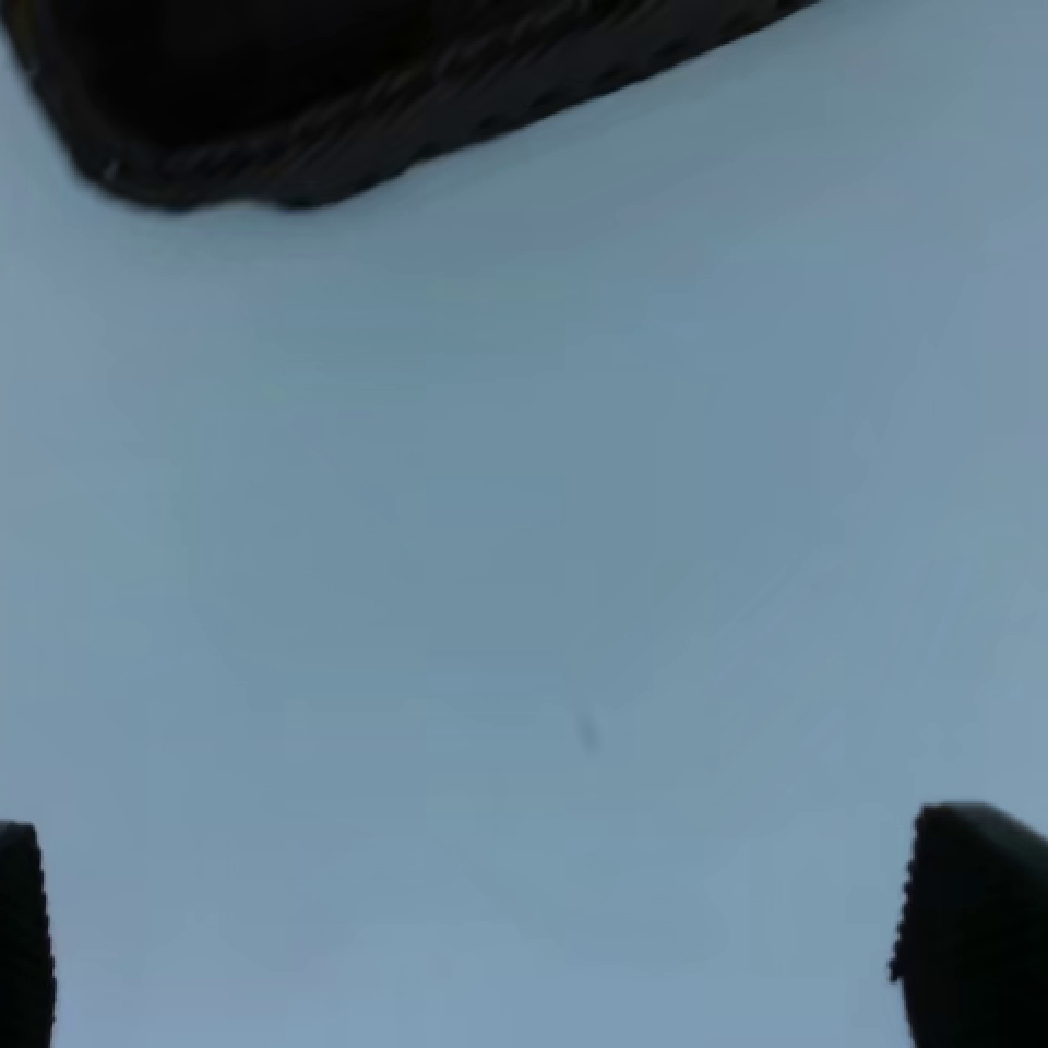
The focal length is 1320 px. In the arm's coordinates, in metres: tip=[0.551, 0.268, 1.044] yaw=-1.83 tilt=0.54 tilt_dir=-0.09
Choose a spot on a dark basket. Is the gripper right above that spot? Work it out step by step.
Dark basket: pixel (501, 75)
Spot straight below the gripper: (541, 744)
Gap right in the picture ≈ -0.006 m
Gap up in the picture ≈ 0.190 m
Picture right, in the arm's axes = (cos(yaw), sin(yaw)) = (cos(-1.83), sin(-1.83)) = (-0.256, -0.967)
Picture up, in the arm's axes = (-sin(yaw), cos(yaw)) = (0.967, -0.256)
Move = gap right × picture right + gap up × picture up = -0.006 × (-0.256, -0.967) + 0.190 × (0.967, -0.256) = (0.185, -0.043) m
Goal = tip + move = (0.551, 0.268) + (0.185, -0.043) = (0.736, 0.225) m
Distance to move = √(0.185² + (-0.043)²) = 0.190 m
Lined up (within 0.02 m)? 0.190 ≥ 0.02, so no
